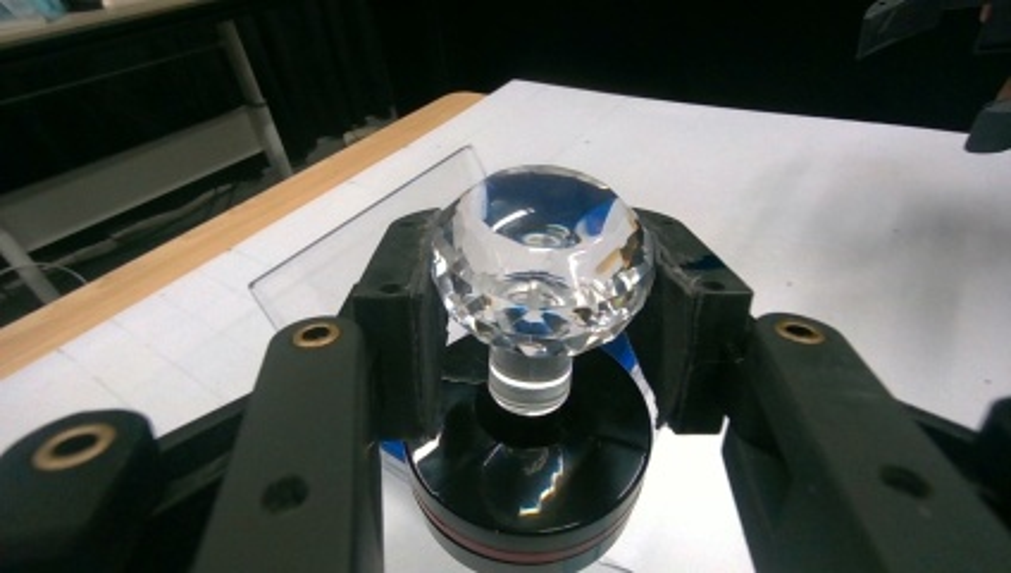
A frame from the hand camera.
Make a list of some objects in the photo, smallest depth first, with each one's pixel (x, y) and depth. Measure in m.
1. black round container: [501, 490], 0.102 m
2. clear acrylic sheet: [315, 280], 0.215 m

